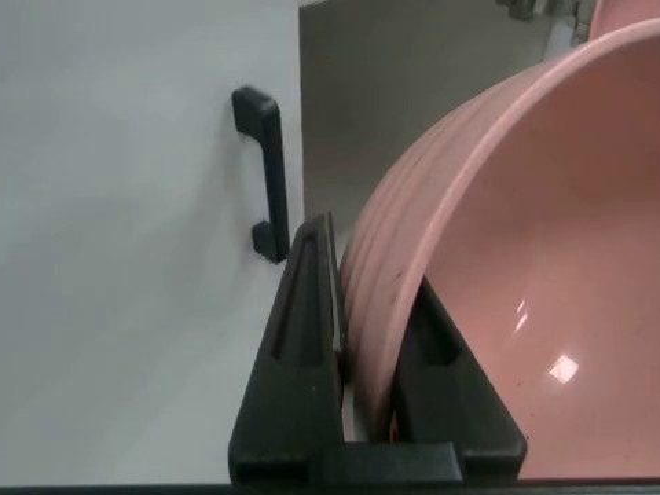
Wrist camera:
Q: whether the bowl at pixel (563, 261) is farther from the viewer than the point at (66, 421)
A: No.
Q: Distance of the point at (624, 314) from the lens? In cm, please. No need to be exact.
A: 16 cm.
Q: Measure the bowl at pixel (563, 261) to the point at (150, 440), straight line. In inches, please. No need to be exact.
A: 11 in.
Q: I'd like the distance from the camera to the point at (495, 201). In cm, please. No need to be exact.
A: 14 cm.
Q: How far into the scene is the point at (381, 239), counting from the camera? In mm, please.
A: 87 mm.
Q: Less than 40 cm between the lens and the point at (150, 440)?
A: Yes.
